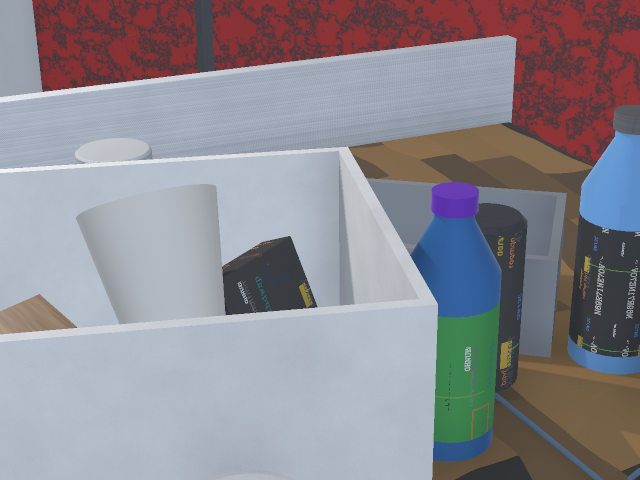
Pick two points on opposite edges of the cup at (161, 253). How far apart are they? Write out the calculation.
Physical size ≈ 7.6 cm
Opposite edges: (93, 259), (220, 249)
Apparent size = √((220 - 93)² + (259 - 249)²) = 127 px
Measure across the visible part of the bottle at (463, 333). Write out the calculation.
Physical size ≈ 18.8 cm
Opposite edges: (447, 183), (477, 455)
Apparent size = √((477 - 447)² + (455 - 183)²) = 274 px
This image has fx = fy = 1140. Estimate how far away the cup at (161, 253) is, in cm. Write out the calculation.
Depth = focal length × physical size / apparent size = 1140 × 7.6 / 127 = 68.2 cm
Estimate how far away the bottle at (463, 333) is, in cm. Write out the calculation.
Depth = focal length × physical size / apparent size = 1140 × 18.8 / 274 = 78.2 cm
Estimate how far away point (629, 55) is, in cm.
348.2
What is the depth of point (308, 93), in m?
1.323
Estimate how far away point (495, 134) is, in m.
1.392
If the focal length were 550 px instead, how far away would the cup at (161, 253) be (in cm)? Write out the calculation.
Depth = focal length × physical size / apparent size = 550 × 7.6 / 127 = 32.9 cm
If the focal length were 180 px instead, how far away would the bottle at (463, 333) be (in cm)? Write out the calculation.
Depth = focal length × physical size / apparent size = 180 × 18.8 / 274 = 12.4 cm
